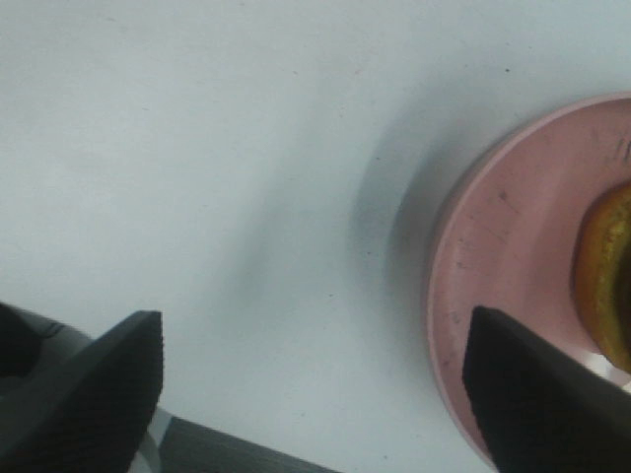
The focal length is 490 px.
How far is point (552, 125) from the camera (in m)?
0.243
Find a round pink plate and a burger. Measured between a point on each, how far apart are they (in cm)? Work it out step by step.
Round pink plate: at (493, 286), depth ≈ 26.1 cm
Burger: at (605, 286), depth ≈ 24.1 cm
Difference across the image ≈ 4.7 cm
Depth difference = 26.1 − 24.1 = 2.0 cm
Straight-line distance = √(difference across the image² + depth difference²) = √(4.7² + 2.0²) = 5.1 cm
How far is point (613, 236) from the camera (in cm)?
24.2
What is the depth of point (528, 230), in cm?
26.1
